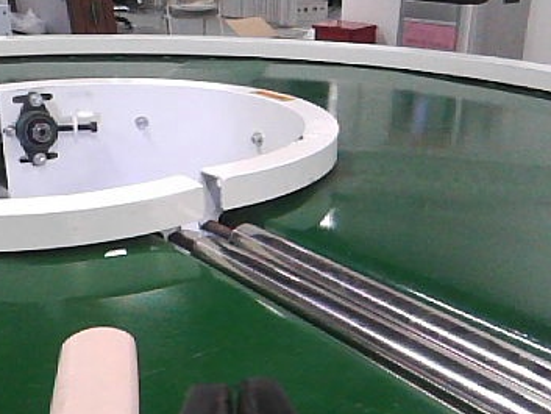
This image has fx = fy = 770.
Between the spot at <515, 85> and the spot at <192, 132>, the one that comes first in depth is the spot at <192, 132>.
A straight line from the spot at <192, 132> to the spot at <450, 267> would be 60.3 centimeters long.
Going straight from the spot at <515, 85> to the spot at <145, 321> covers 104.6 centimeters.
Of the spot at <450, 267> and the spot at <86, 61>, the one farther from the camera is the spot at <86, 61>.
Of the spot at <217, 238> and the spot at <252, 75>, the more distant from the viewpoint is the spot at <252, 75>.
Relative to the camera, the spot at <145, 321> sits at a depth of 51.5 centimeters.
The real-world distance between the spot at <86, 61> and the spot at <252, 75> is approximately 39.5 centimeters.
